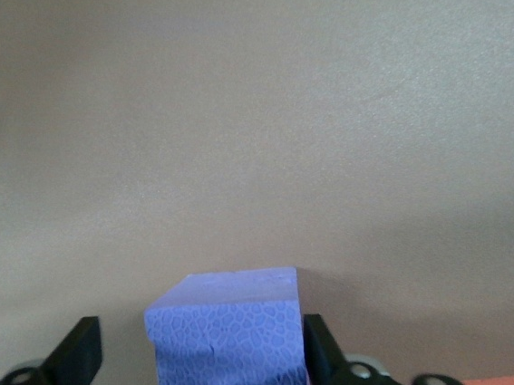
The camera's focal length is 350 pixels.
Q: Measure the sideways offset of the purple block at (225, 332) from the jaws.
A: Roughly 0.010 meters to the right.
